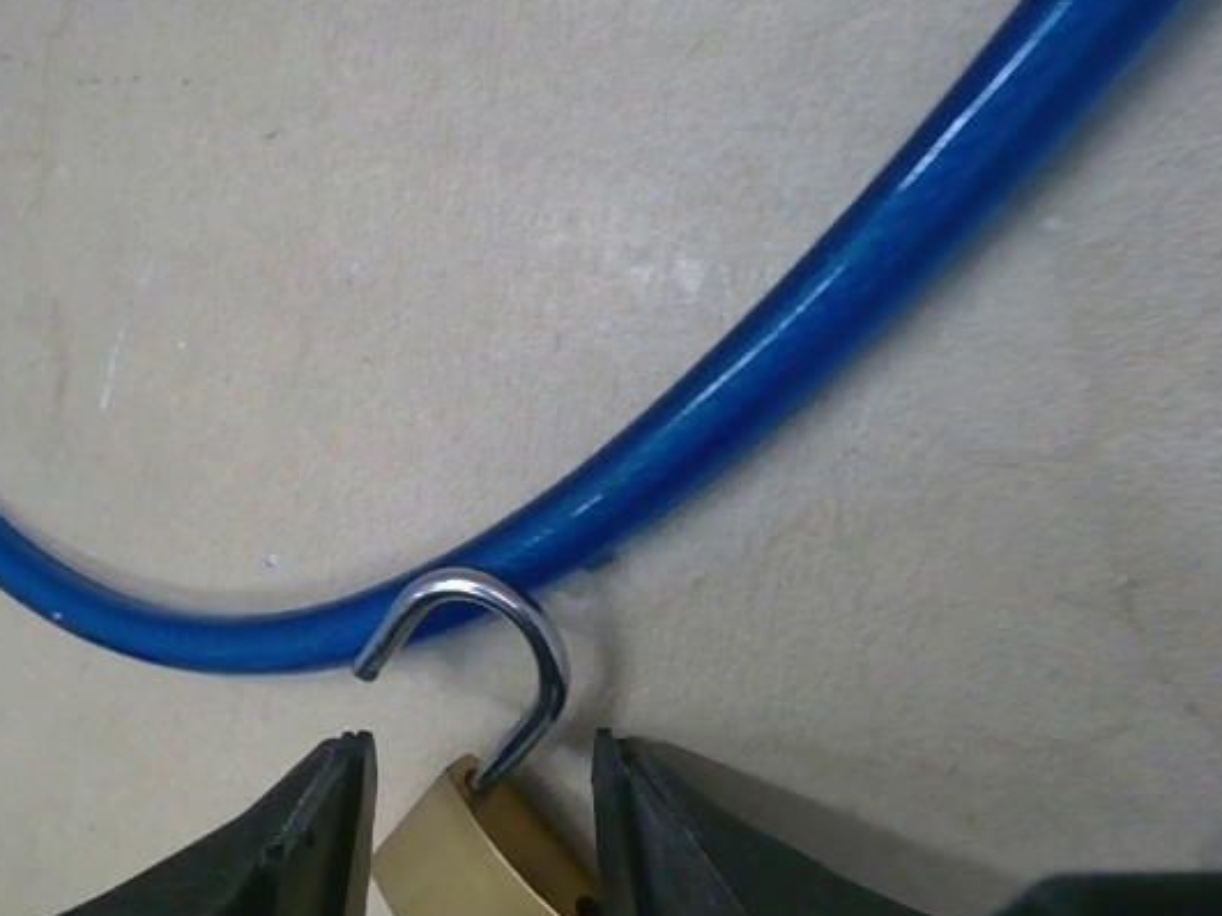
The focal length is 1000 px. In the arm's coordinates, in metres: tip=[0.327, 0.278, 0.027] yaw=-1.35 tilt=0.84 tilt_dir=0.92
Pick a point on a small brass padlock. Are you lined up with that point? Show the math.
Small brass padlock: at (484, 894)
Going straight down, the gripper lands at: (520, 709)
Error right in the image: about -0.002 m
Error up in the image: about -0.029 m
Image right, in the arm's axes = (cos(yaw), sin(yaw)) = (cos(-1.35), sin(-1.35)) = (0.219, -0.976)
Image up, in the arm's axes = (-sin(yaw), cos(yaw)) = (0.976, 0.219)
Move = error right * image right + error up * image up = -0.002 * (0.219, -0.976) + (-0.029) * (0.976, 0.219) = (-0.029, -0.004) m
Target = tip + move = (0.327, 0.278) + (-0.029, -0.004) = (0.298, 0.274) m
Distance to move = sqrt((-0.029)^2 + (-0.004)^2) = 0.029 m
Lined up (within 0.02 m)? 0.029 >= 0.02, so no
